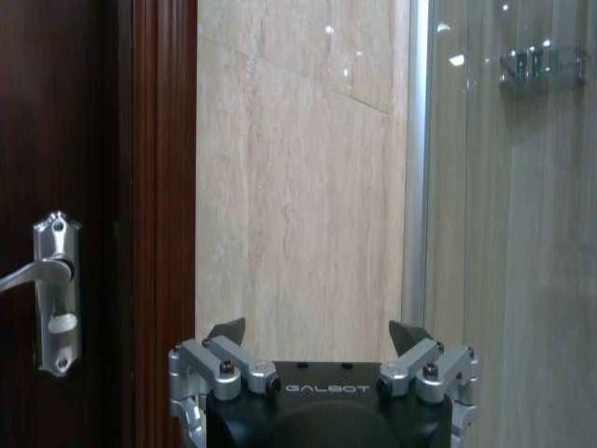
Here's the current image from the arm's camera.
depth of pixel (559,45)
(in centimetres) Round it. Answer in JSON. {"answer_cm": 51}
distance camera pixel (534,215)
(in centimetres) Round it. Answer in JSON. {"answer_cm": 53}
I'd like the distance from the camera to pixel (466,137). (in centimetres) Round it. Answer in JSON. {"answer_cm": 61}
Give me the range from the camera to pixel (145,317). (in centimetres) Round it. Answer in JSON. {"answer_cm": 33}
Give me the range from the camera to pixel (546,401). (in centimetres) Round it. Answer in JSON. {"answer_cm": 51}
